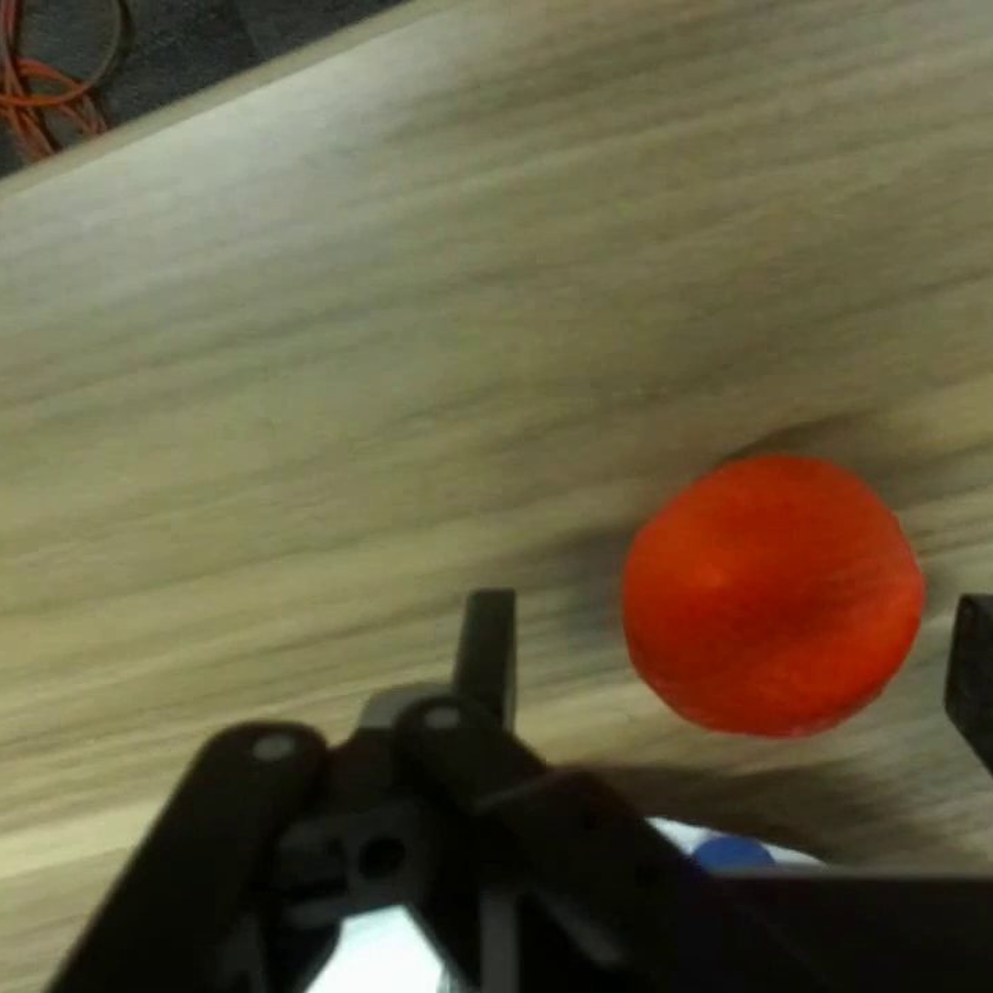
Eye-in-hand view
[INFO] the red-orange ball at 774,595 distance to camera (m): 0.135
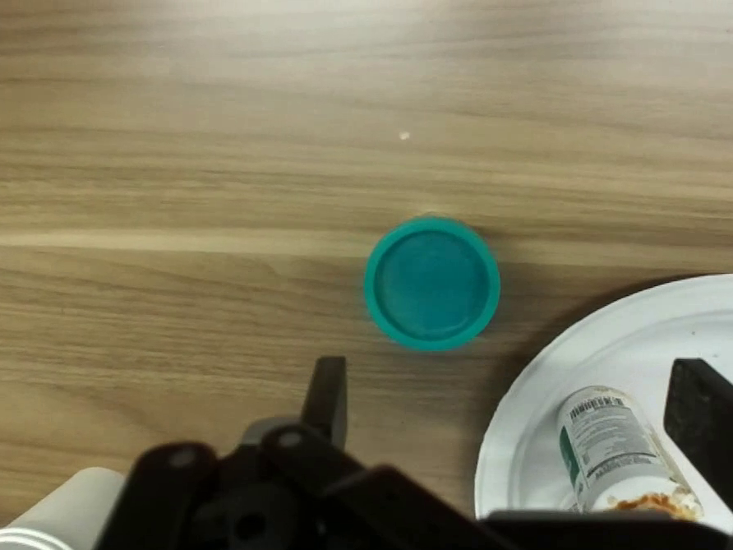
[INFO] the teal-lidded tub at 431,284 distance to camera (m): 0.227
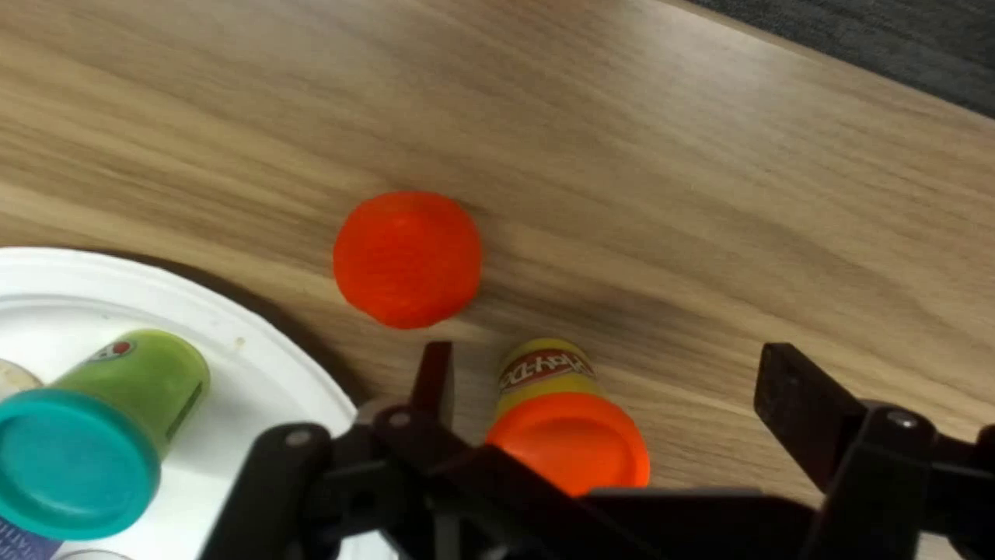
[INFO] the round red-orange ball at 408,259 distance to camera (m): 0.156
